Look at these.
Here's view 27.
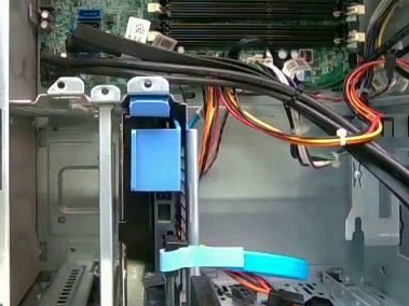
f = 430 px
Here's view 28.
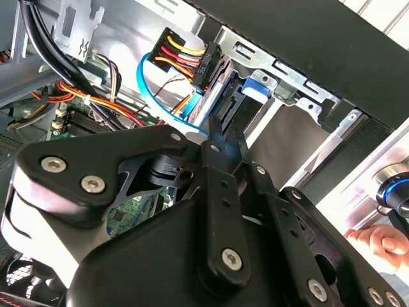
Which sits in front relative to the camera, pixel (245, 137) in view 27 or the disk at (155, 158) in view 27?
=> disk at (155, 158) in view 27
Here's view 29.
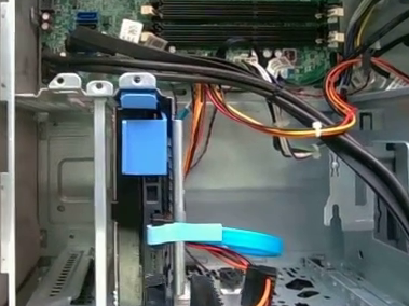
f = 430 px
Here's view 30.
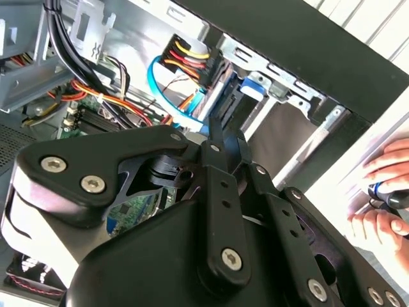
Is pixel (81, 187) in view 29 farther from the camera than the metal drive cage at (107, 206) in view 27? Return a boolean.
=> true
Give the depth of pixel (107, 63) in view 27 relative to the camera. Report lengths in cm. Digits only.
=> 24.7
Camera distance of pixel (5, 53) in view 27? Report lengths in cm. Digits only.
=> 15.8
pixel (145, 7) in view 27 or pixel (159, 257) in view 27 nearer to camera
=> pixel (159, 257) in view 27
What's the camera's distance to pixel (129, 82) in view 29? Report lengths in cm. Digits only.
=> 19.6
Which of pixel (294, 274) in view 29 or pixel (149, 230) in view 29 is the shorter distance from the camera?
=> pixel (149, 230) in view 29
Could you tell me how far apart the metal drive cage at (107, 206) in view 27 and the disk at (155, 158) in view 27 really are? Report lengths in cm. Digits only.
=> 2.9
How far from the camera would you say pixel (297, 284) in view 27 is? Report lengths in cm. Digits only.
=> 34.1
